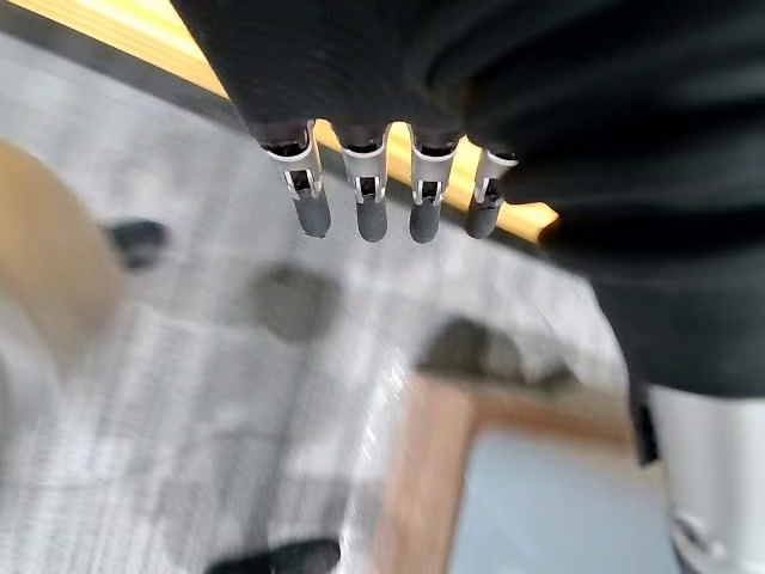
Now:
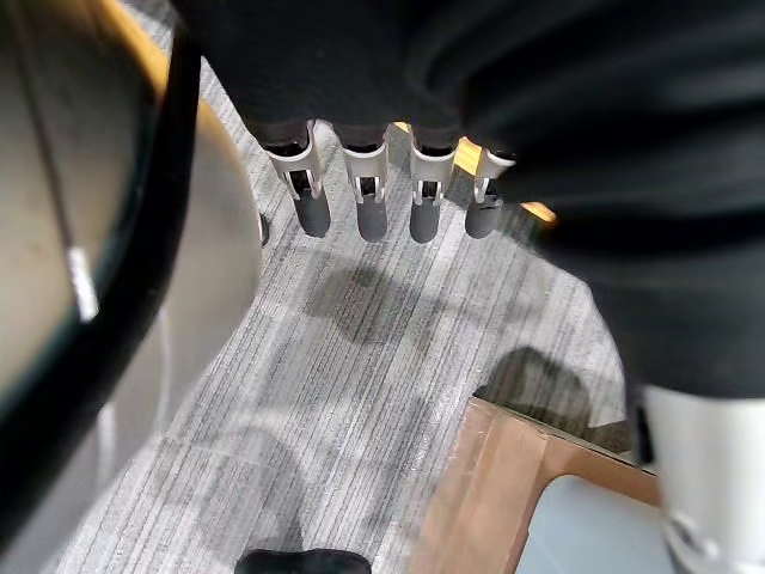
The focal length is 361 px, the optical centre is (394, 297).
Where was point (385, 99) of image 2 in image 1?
on the gripper
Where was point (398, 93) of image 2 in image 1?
on the gripper
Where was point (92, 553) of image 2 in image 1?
out of view
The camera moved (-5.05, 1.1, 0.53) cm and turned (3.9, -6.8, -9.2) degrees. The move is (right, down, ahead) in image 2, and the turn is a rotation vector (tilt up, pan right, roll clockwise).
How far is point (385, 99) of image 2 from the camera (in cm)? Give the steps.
Match in image 1: it moves with the camera, so can't triangulate
Depth ≈ 6.8 cm
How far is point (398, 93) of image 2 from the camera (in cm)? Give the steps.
Match in image 1: it moves with the camera, so can't triangulate
Depth ≈ 6.6 cm
